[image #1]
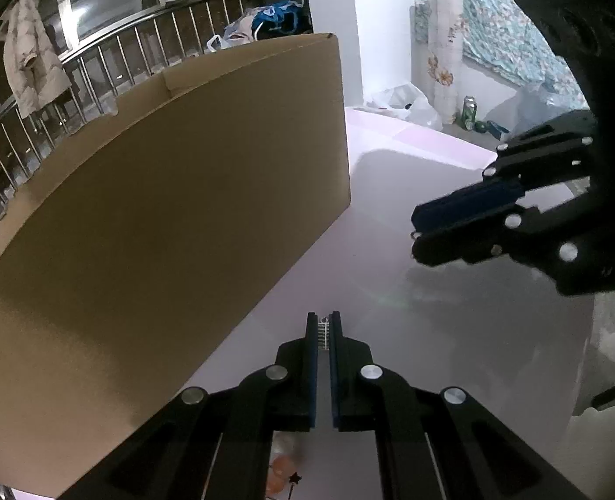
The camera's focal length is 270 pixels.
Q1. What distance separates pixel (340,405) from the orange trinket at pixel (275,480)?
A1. Around 66 mm.

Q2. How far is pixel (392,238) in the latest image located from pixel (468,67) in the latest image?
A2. Around 1484 mm.

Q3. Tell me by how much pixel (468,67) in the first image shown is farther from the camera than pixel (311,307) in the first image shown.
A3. Around 840 mm.

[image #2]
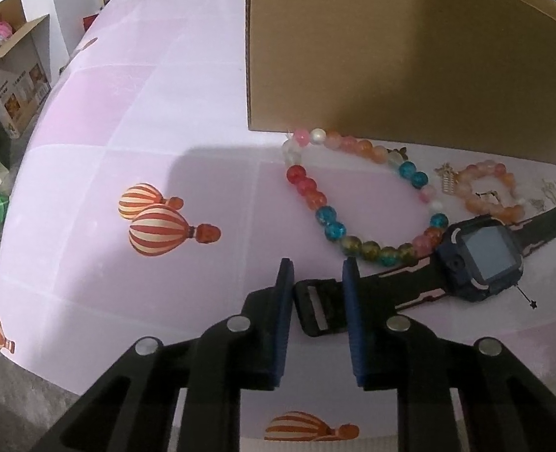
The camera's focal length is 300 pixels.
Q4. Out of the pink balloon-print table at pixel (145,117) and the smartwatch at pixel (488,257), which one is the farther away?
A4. The pink balloon-print table.

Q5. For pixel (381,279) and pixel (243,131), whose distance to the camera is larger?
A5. Pixel (243,131).

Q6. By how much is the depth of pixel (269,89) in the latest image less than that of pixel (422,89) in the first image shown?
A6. 1036 mm.

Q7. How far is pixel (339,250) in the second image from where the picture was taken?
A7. Around 140 mm.

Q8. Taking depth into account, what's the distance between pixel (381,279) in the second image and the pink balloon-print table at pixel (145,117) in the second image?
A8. Around 179 mm.

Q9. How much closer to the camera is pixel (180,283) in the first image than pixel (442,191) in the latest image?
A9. 58 mm.

